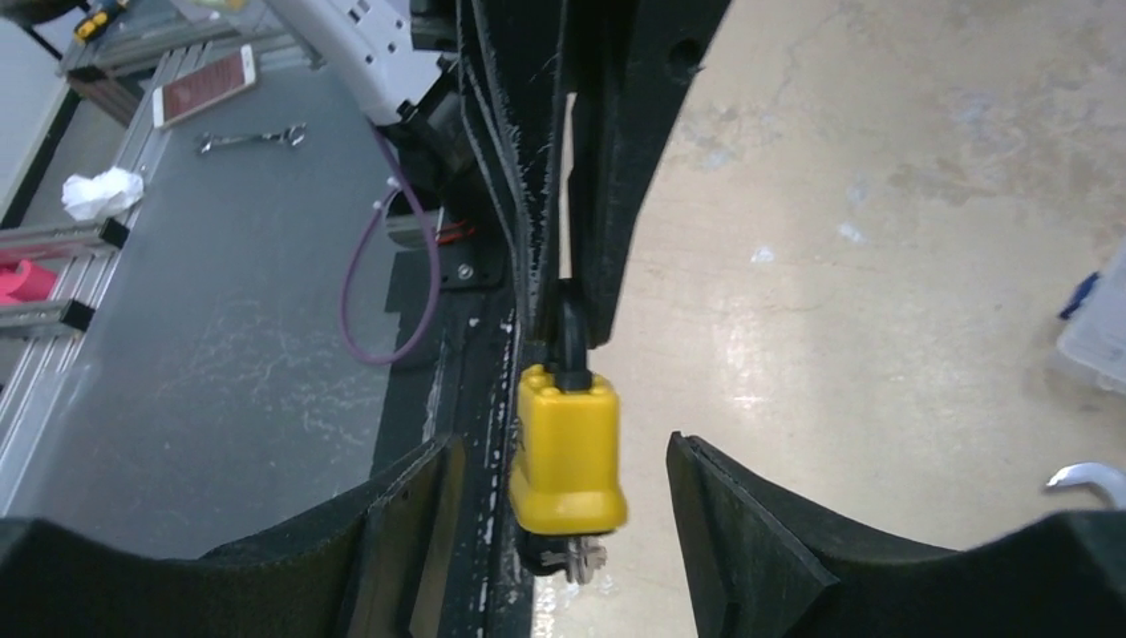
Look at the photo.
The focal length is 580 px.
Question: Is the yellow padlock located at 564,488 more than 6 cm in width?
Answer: no

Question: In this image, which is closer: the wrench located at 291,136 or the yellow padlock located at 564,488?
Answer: The yellow padlock, I think.

